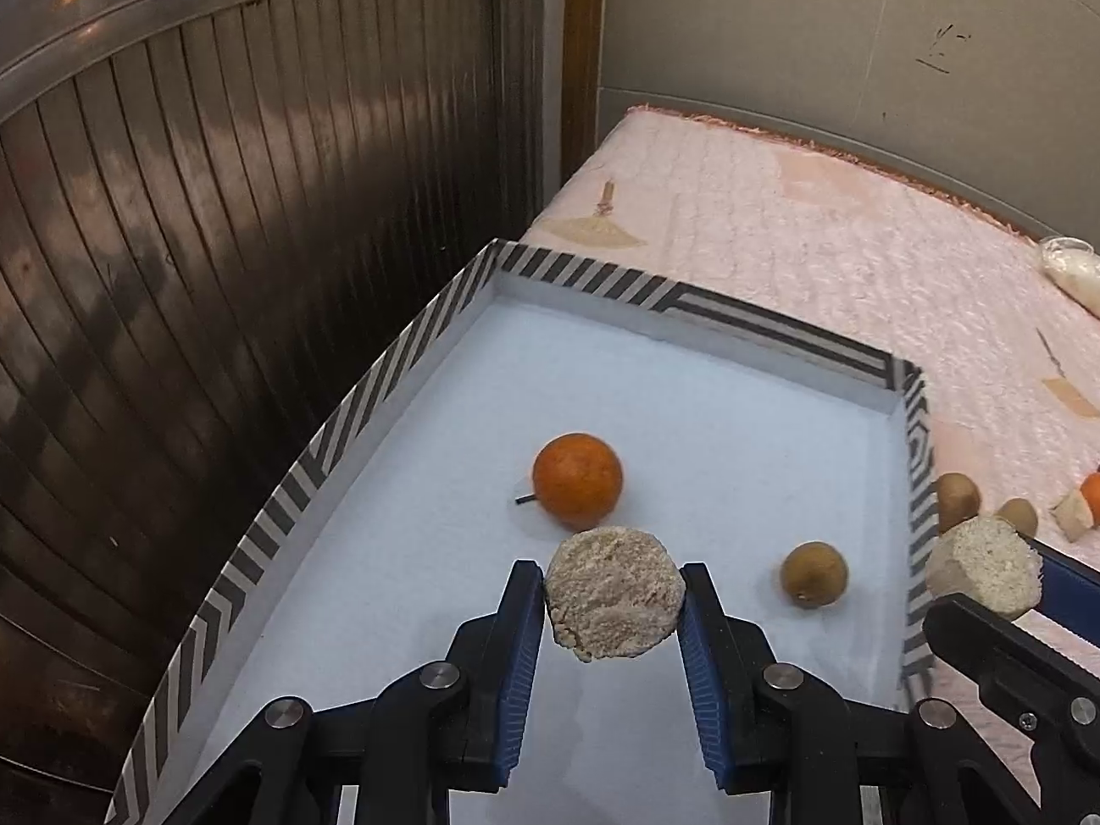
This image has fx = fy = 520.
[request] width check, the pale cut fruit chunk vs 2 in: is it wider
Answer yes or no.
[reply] No.
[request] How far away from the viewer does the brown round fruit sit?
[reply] 6.6 in.
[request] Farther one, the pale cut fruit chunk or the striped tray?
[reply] The striped tray.
